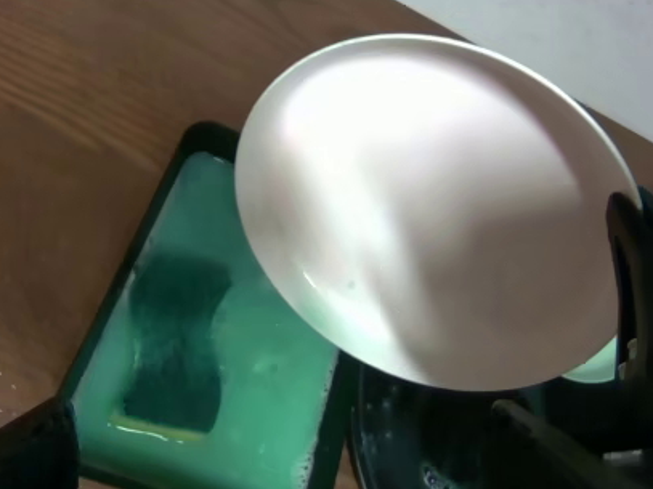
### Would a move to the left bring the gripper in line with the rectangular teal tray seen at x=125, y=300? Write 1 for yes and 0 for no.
1

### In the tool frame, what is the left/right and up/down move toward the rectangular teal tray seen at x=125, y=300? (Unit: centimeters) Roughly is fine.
It's 11 centimeters left and 13 centimeters down.

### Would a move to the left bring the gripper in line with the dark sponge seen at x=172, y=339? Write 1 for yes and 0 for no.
1

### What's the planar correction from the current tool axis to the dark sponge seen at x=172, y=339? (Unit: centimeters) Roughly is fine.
You'd move 8 centimeters left and 16 centimeters down.

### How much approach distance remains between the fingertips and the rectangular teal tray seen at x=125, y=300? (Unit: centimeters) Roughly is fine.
Roughly 25 centimeters.

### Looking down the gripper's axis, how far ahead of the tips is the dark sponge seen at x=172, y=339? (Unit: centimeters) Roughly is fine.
Something like 24 centimeters.

